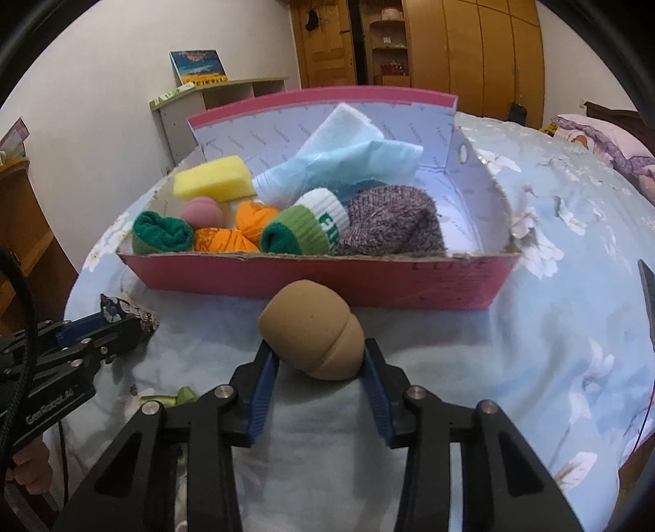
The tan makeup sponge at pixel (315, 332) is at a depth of 10.2 centimeters.
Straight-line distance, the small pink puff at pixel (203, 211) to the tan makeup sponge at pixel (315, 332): 14.4 centimeters.
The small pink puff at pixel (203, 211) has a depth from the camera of 18.3 centimeters.
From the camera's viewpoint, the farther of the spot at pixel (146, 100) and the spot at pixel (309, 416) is the spot at pixel (146, 100).
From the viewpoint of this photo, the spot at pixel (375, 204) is 14.7 centimeters away.
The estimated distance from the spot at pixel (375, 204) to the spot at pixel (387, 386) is 10.8 centimeters.
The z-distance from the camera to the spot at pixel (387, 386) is 7.9 centimeters.
